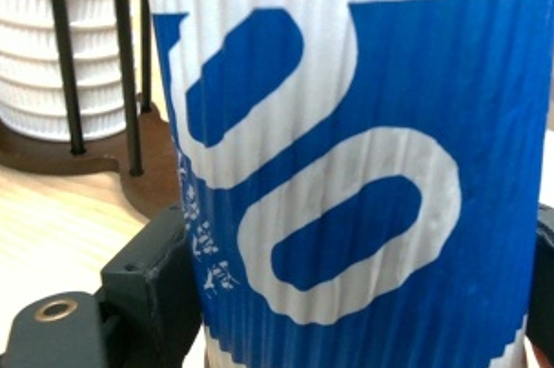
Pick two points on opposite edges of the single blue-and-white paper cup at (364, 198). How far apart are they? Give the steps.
Actual size ≈ 5.4 cm
Endpoints: (183, 198), (536, 198)
Apparent size = 536 - 183 = 353 px
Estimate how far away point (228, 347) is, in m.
0.07
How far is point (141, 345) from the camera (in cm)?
7.0
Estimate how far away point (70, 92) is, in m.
0.20
